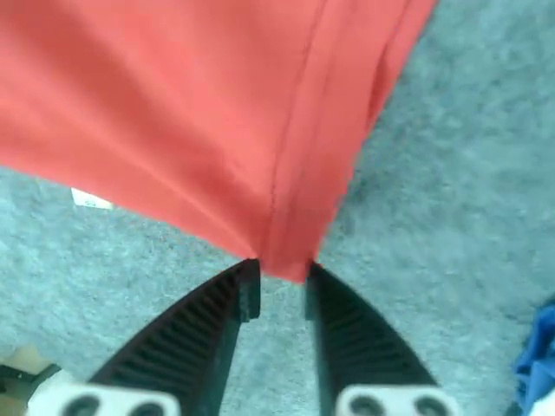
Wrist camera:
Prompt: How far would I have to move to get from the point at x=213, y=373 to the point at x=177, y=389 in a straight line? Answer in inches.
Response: 0.4 inches

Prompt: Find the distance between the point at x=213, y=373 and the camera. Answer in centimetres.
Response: 8.8 centimetres

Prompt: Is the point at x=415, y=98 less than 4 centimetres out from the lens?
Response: no

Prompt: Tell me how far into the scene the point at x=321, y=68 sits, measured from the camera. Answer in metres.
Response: 0.096 metres

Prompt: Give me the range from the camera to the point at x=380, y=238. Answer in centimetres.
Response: 13.8 centimetres

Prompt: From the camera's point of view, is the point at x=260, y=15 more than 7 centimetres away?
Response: yes

